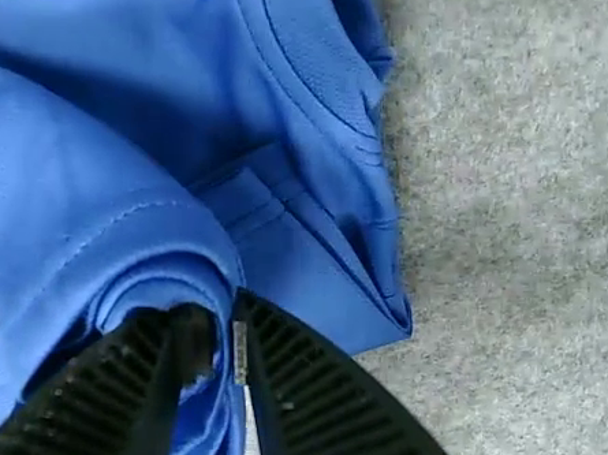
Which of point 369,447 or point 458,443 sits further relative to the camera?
point 458,443

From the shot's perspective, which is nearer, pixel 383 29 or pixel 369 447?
pixel 369 447

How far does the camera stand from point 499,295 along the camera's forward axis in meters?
0.224

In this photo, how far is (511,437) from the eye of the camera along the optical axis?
24.9 cm

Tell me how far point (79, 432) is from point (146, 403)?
12 millimetres

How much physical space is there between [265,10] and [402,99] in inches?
2.09

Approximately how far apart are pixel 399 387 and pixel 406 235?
0.200ft

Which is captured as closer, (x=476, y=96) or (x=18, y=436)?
(x=18, y=436)

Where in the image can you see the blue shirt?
(92, 127)

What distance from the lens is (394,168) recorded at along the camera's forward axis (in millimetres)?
203

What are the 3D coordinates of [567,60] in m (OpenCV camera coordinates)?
(0.078, -0.050, 0.194)

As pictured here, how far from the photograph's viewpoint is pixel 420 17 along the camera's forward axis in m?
0.185

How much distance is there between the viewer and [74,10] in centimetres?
16.7

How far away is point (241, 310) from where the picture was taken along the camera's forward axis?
124mm

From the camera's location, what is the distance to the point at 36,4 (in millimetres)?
167

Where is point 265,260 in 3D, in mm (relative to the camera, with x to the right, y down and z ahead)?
(-12, 10, 189)

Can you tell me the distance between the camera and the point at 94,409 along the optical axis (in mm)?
92
